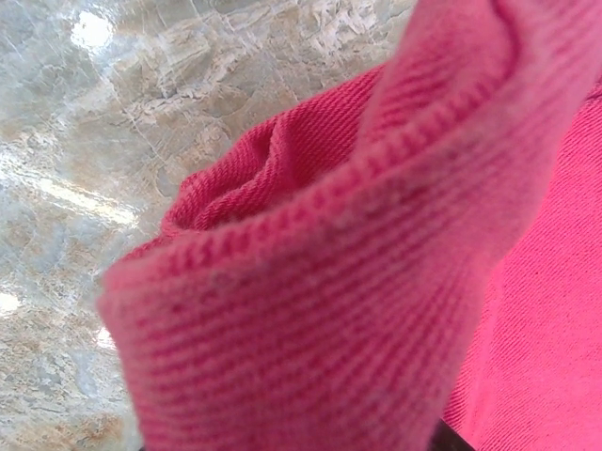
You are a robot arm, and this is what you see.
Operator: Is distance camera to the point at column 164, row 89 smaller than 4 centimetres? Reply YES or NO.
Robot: NO
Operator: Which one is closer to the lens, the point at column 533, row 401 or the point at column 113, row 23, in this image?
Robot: point at column 113, row 23
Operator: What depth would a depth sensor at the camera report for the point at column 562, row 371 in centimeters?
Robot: 15.2
